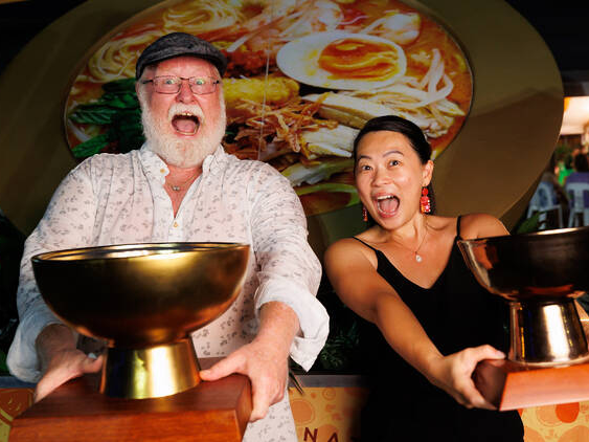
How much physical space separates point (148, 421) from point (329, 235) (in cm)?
153

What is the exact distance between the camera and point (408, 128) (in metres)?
1.54

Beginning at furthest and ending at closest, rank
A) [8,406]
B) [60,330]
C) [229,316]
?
[8,406], [229,316], [60,330]

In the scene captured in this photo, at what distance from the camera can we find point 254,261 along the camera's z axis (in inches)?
52.2

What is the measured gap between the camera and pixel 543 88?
2353 mm

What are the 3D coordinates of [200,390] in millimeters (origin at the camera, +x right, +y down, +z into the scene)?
(-127, 228, 741)

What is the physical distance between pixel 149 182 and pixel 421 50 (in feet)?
5.08

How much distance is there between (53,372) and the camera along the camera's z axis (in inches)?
32.5

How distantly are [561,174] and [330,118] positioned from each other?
37.5 ft

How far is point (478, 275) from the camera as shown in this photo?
2.88 ft

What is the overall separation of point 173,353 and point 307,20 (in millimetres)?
2245

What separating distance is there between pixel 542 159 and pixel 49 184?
6.82 ft

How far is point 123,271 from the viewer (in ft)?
2.06

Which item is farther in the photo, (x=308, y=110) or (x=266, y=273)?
(x=308, y=110)

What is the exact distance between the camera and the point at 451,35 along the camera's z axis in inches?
98.0

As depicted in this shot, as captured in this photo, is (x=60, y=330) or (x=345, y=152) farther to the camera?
(x=345, y=152)

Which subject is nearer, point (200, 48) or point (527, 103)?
point (200, 48)

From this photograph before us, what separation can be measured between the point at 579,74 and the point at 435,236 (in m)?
2.32

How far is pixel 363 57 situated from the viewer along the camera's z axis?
2.51 m

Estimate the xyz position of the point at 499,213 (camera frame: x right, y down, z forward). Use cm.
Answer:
(78, -3, 210)

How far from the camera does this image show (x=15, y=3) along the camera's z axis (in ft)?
12.8

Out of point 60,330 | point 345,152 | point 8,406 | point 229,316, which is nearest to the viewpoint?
point 60,330

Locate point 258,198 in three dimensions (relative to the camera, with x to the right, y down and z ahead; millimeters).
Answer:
(-88, -56, 1361)
